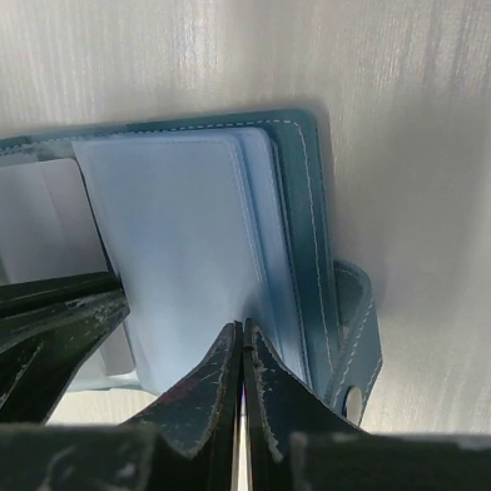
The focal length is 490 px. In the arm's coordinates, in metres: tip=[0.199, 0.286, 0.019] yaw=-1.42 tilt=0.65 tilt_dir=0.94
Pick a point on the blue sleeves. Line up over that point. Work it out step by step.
Blue sleeves: pixel (184, 249)
Going straight down, the gripper lands at: (258, 318)
Offset right in the picture ~ -0.020 m
Offset up in the picture ~ 0.024 m
Picture right, in the arm's axes = (cos(yaw), sin(yaw)) = (cos(-1.42), sin(-1.42)) = (0.150, -0.989)
Picture up, in the arm's axes = (-sin(yaw), cos(yaw)) = (0.989, 0.150)
Move = offset right * picture right + offset up * picture up = -0.020 * (0.150, -0.989) + 0.024 * (0.989, 0.150) = (0.021, 0.023) m
Target = tip + move = (0.199, 0.286) + (0.021, 0.023) = (0.220, 0.309) m
Length of the move = sqrt(0.021**2 + 0.023**2) = 0.031 m
Lined up before the move (within 0.02 m)? 0.031 >= 0.02, so no
